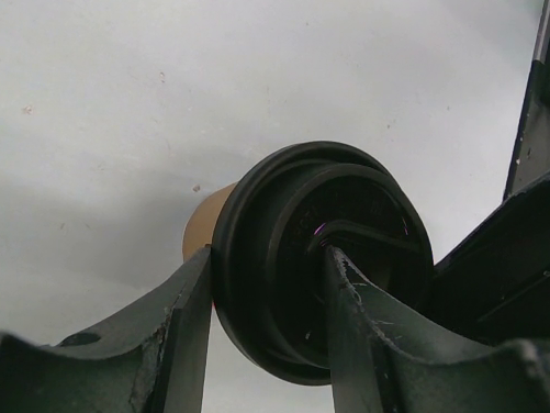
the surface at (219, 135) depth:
0.233 metres
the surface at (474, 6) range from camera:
0.341 metres
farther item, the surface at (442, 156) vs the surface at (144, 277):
the surface at (442, 156)
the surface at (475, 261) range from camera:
0.142 metres
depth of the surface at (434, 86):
0.316 metres
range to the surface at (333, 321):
0.119 metres
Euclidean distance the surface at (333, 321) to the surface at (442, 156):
0.238 metres
